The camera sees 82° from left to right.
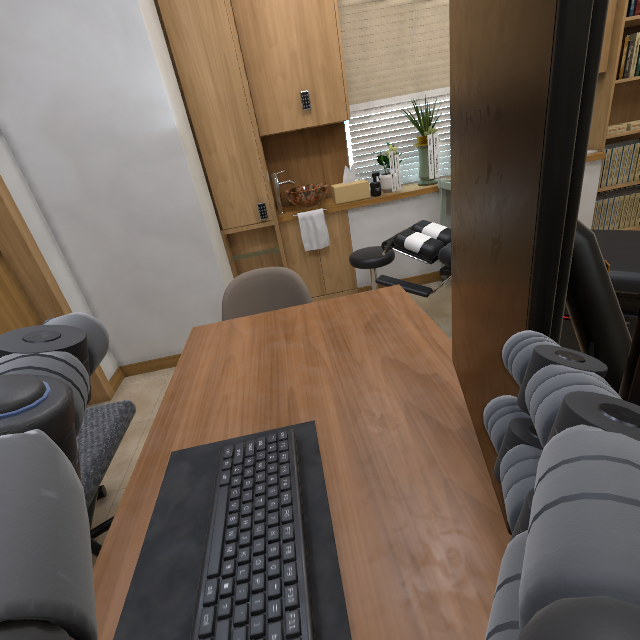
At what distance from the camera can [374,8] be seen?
94.66 inches

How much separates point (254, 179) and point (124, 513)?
7.180ft

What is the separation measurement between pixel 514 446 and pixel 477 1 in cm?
38.7

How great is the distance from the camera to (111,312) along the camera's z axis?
2.27 meters

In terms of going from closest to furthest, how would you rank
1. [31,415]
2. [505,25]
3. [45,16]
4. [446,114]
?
1. [31,415]
2. [505,25]
3. [45,16]
4. [446,114]

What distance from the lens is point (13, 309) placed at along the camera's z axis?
1808 millimetres

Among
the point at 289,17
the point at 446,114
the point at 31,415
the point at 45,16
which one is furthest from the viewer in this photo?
the point at 446,114

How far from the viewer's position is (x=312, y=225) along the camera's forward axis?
2617 millimetres

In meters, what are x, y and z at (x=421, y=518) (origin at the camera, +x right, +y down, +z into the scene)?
(0.135, 0.264, 0.490)

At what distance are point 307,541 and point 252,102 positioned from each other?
260.0cm

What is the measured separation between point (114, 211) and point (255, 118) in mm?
1057

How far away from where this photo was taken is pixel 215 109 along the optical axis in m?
2.20

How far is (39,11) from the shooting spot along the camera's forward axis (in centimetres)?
163.6

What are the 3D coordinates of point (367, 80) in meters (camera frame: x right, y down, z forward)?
(0.332, -1.675, 2.573)

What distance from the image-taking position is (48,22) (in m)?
1.66

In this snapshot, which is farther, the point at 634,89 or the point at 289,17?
the point at 634,89

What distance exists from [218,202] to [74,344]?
2508mm

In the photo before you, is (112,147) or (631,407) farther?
(112,147)

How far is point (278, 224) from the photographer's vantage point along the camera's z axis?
8.714ft

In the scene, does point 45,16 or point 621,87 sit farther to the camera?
point 621,87

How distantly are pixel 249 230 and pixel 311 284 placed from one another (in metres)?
0.61

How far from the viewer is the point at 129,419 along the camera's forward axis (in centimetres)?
127.6

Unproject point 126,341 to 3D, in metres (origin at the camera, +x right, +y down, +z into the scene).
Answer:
(-1.240, 0.138, 2.359)
